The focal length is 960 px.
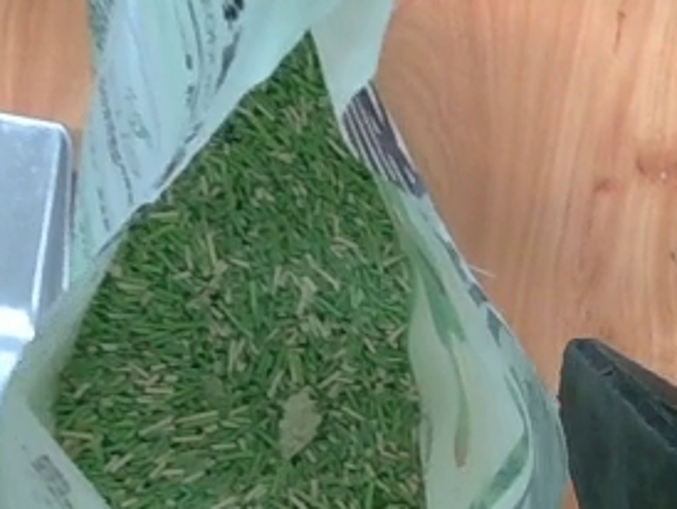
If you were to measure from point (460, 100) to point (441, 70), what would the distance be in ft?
0.047

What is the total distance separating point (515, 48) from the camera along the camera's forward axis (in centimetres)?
39.0

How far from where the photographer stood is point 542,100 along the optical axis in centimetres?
38.7

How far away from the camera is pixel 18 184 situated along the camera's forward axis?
316mm

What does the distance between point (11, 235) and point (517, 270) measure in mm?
185

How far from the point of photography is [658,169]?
0.390 m

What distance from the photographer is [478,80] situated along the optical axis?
1.259ft

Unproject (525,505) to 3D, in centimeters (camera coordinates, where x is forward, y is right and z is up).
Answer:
(14.3, 2.7, -3.7)

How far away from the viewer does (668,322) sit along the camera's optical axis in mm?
376

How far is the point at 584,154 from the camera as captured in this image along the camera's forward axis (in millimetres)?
385

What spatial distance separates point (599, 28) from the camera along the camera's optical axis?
0.400m

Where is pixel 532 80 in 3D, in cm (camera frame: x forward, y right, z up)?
(38.9, 7.8, 7.0)
